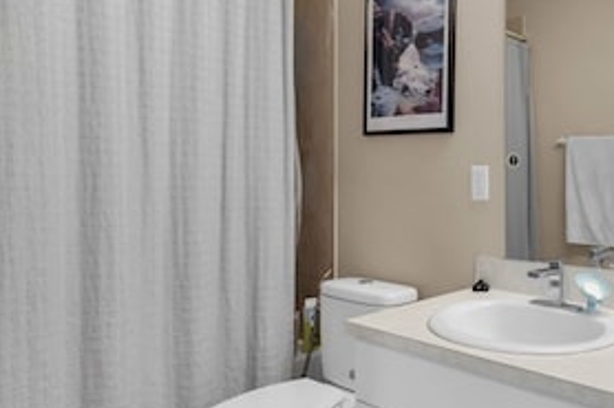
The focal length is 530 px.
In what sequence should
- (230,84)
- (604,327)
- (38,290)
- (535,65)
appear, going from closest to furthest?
(604,327) < (535,65) < (38,290) < (230,84)

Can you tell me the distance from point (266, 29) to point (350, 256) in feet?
3.11

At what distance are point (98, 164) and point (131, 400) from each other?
0.72 meters

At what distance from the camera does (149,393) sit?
73.8 inches

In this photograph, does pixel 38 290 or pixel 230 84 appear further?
pixel 230 84

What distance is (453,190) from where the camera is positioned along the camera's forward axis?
1.74 m

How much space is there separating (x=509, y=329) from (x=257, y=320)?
1.01m

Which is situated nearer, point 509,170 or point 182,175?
point 509,170

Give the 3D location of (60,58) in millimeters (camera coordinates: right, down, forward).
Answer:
(-642, -413, 1719)

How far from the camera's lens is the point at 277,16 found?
211 cm

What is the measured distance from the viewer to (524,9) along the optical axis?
1.46m

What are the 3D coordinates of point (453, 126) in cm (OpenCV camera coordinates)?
(50, -26, 172)

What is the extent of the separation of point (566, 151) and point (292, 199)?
111 centimetres

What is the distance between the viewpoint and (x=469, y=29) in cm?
164

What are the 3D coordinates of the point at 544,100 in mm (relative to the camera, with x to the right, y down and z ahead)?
(699, -307, 1421)

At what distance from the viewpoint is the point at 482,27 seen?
160 centimetres

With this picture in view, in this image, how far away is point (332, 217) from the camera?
2.30m

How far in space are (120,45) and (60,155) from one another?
0.37 metres

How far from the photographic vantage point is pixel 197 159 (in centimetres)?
193

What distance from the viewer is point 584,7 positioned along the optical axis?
4.32 ft

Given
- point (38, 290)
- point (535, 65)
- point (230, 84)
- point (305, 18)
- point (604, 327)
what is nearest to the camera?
point (604, 327)

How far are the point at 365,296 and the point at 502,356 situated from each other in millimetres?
885
